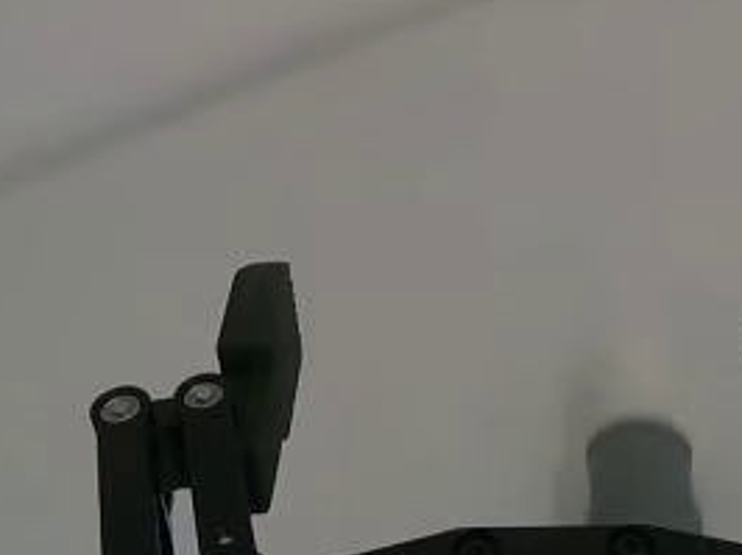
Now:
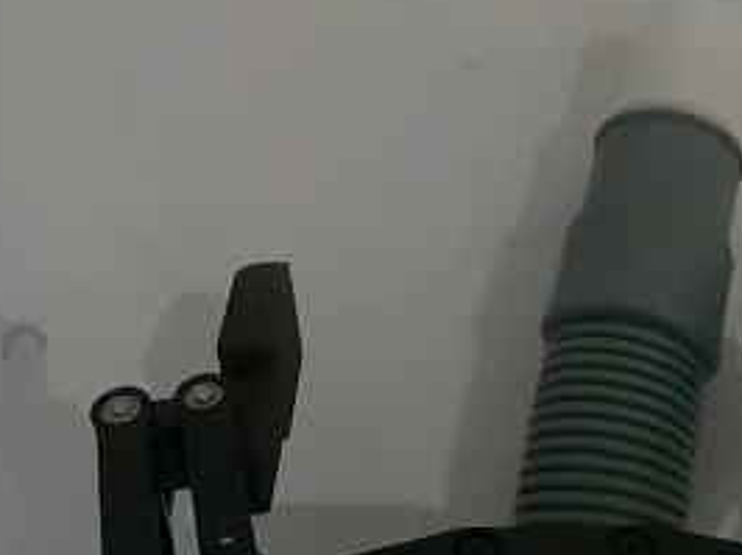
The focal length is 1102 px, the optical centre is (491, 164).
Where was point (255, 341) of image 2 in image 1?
on the gripper
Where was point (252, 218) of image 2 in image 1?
out of view
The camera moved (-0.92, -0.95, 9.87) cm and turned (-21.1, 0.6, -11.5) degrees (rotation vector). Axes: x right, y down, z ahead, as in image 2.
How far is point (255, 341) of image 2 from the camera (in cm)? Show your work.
Same point in image 1: it moves with the camera, so can't triangulate
Estimated depth: about 15.2 cm
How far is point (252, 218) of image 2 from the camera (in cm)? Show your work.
Same point in image 1: out of view, so can't triangulate
Estimated depth: about 19.9 cm
